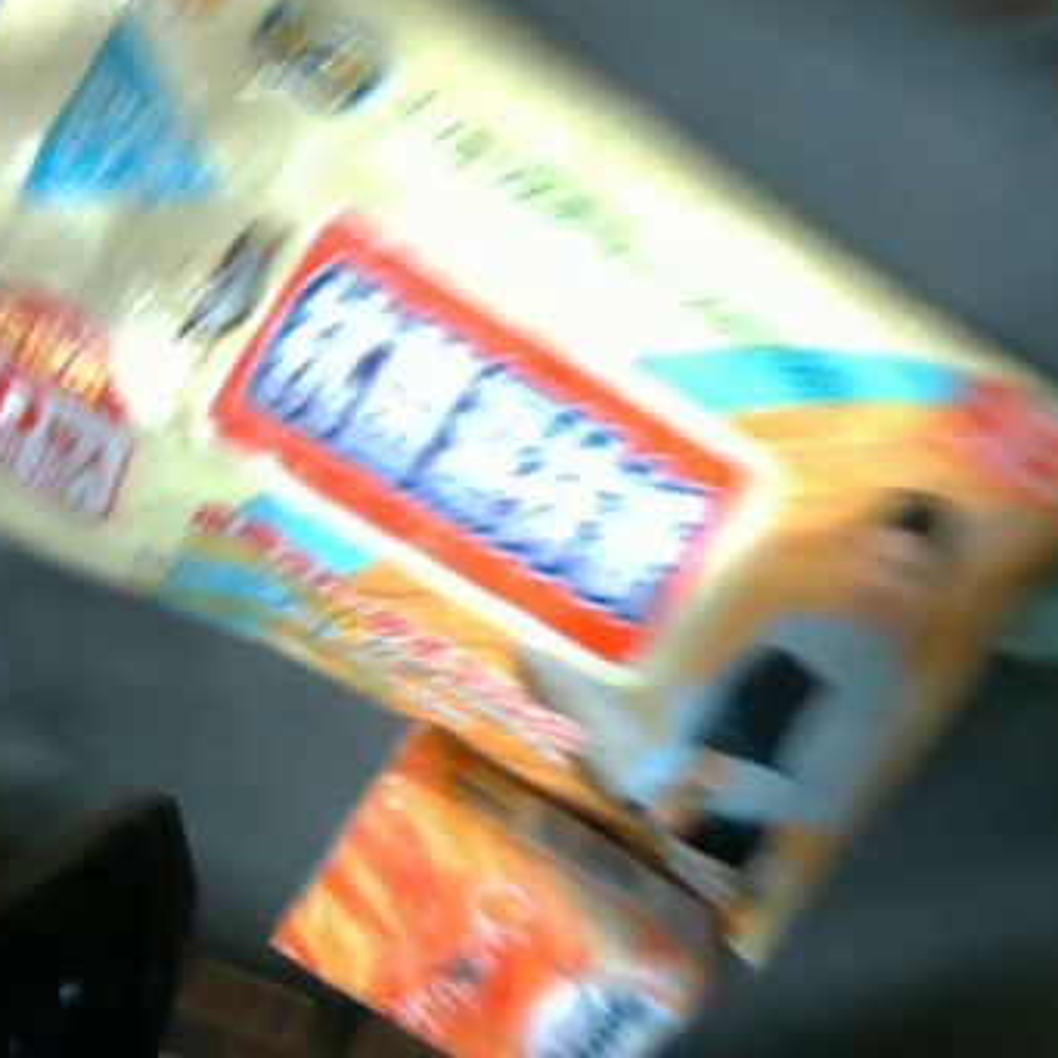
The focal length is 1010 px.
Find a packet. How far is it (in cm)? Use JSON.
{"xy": [314, 318], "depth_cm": 16.5}
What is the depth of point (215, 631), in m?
0.210
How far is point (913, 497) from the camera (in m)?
0.189
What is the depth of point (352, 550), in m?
0.176
